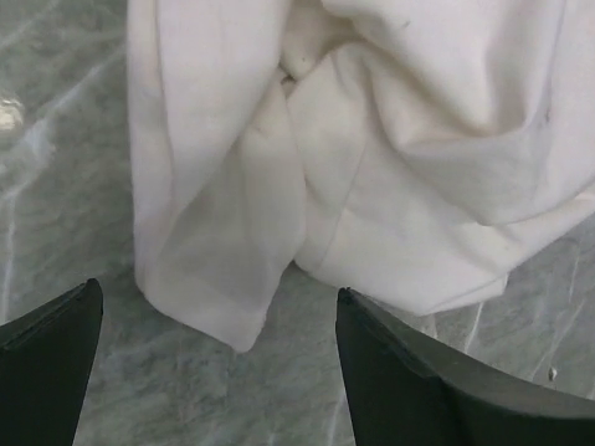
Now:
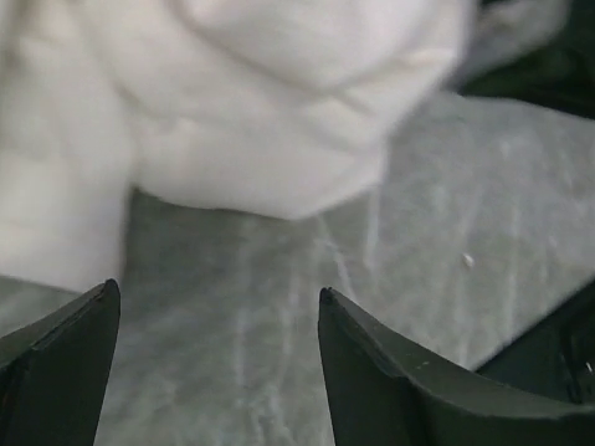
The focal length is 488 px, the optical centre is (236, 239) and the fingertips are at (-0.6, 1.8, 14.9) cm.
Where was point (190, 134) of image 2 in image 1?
[348, 224]
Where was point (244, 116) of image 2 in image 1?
[401, 218]
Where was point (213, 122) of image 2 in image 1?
[372, 218]
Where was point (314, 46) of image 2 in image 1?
[501, 192]
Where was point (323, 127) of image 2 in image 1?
[470, 243]
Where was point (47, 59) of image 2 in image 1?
[255, 146]
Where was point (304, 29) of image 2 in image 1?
[500, 178]
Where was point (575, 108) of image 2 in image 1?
out of view
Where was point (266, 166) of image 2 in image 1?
[408, 265]
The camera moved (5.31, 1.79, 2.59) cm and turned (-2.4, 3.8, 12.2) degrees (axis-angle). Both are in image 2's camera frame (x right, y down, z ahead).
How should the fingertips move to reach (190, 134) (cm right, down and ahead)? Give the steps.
Match in image 1: (348, 224)
Lens distortion: small
Corrected for the turn = (348, 224) rotated by (2.4, -3.8, -12.2) degrees = (307, 184)
Parallax in x = 307 - 190 = 117 px
Pixels from centre = 307 - 236 = 71 px
Depth = (focal length × move right - pixels from centre × move ahead) / parallax = (488 × 5.31 - 71 × 2.59) / 117 = (2591.28 - 183.89) / 117 = 2407.39 / 117 = 20.6 cm
Right of the camera = (x - centre x) × depth / focal length = (190 - 236) × 20.6 / 488 = -1.9 cm
Down from the camera = (y - centre y) × depth / focal length = (134 - 239) × 20.6 / 488 = -4.4 cm
From the fingertips = (right, down, depth) - fingertips = (-1.9, -4.4, 20.6) - (-0.6, 1.8, 14.9) = (-1.3, -6.2, 5.7) cm
Would closing now pinch that exact spot? no
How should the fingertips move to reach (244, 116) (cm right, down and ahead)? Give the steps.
Match in image 1: (401, 218)
Lens distortion: small
Corrected for the turn = (401, 218) rotated by (2.4, -3.8, -12.2) degrees = (356, 168)
Parallax in x = 356 - 244 = 112 px
Pixels from centre = 356 - 236 = 120 px
Depth = (focal length × move right - pixels from centre × move ahead) / parallax = (488 × 5.31 - 120 × 2.59) / 112 = (2591.28 - 310.8) / 112 = 2280.48 / 112 = 20.4 cm
Right of the camera = (x - centre x) × depth / focal length = (244 - 236) × 20.4 / 488 = 0.3 cm
Down from the camera = (y - centre y) × depth / focal length = (116 - 239) × 20.4 / 488 = -5.1 cm
From the fingertips = (right, down, depth) - fingertips = (0.3, -5.1, 20.4) - (-0.6, 1.8, 14.9) = (0.9, -6.9, 5.5) cm
Would closing now pinch that exact spot? no
